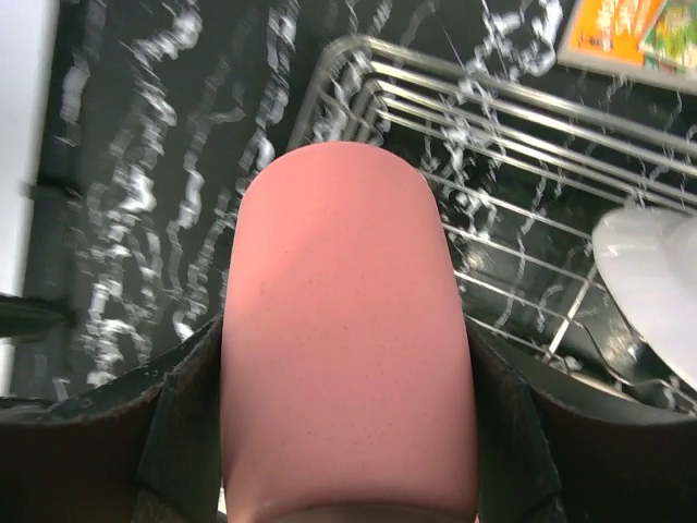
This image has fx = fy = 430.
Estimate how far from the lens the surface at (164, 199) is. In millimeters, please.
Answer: I'd estimate 393 millimeters.
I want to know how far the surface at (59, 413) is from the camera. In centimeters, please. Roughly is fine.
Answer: 6 centimeters or so.
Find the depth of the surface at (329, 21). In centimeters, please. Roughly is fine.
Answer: I'd estimate 34 centimeters.
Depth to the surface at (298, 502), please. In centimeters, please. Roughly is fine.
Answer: 8 centimeters.
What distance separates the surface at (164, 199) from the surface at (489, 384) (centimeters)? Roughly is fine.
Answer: I get 37 centimeters.
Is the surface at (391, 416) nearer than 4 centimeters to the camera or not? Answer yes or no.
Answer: no
